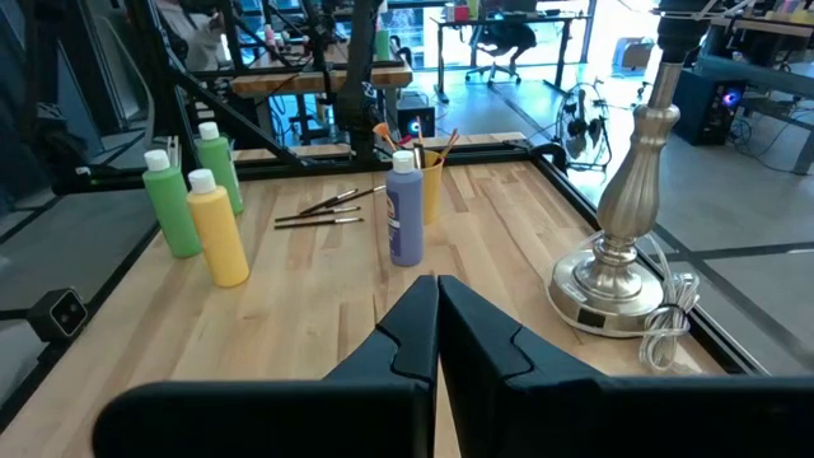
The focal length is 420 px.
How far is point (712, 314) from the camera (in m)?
1.61
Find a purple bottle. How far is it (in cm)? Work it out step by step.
Location: (405, 186)
Edges: (388, 208), (422, 208)
Apparent size = 422 - 388 = 34 px
True size: about 4.6 cm
Depth = focal length * true size / apparent size = 420 * 4.6 / 34 = 56.8 cm
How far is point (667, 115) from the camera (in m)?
0.38
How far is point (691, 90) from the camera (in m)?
3.01
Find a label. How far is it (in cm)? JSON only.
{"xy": [394, 228], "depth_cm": 57.0}
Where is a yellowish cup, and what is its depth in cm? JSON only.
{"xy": [434, 171], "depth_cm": 63.6}
